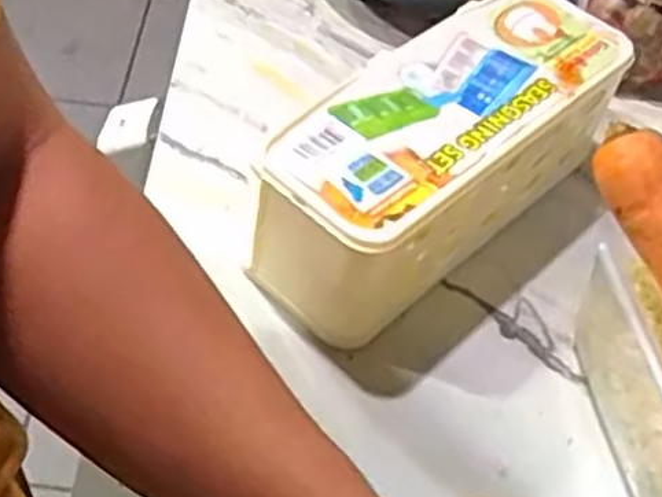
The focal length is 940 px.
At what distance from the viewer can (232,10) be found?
2.257 ft

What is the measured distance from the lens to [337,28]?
2.270ft

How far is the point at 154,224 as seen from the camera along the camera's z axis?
367 millimetres

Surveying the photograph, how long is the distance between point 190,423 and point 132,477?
3.9 cm

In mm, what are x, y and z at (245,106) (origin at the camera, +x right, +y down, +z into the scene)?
(-58, -96, 624)

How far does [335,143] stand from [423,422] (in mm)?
150

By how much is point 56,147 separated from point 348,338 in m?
0.23

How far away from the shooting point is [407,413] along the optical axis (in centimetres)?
50.2

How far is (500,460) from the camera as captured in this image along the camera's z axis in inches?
19.39

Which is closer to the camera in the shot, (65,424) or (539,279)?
(65,424)

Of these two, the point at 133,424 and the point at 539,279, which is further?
the point at 539,279

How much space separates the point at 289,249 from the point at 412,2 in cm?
25.3

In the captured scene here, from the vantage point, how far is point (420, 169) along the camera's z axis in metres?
0.49

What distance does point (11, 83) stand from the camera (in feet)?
1.09

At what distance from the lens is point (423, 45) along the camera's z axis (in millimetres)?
553

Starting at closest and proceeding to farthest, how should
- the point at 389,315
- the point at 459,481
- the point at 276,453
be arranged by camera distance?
the point at 276,453 → the point at 459,481 → the point at 389,315

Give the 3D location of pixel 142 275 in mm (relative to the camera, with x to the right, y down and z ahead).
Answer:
(-71, 10, 349)

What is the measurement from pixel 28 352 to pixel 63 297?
2.8cm

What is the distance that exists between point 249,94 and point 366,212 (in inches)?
7.88

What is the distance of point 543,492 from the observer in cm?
48.5

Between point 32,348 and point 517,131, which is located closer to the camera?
point 32,348

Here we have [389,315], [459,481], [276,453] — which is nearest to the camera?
[276,453]

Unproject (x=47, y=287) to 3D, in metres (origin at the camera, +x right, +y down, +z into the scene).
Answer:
(-0.102, 0.014, 0.334)
